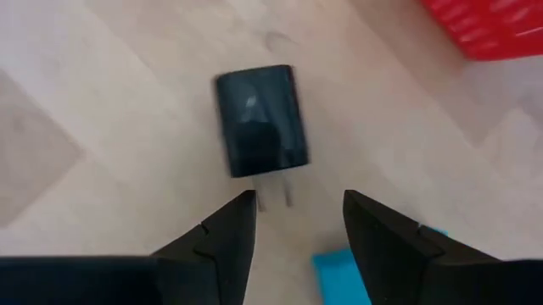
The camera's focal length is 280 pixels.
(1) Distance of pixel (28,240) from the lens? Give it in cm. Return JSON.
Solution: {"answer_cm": 11.7}
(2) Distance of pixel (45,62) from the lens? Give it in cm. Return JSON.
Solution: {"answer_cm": 12.0}
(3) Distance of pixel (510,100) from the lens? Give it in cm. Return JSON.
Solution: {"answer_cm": 13.7}
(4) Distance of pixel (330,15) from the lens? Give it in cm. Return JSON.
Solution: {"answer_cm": 13.1}
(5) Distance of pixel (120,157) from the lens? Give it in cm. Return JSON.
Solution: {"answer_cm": 12.2}
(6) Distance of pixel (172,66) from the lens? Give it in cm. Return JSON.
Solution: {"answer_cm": 12.5}
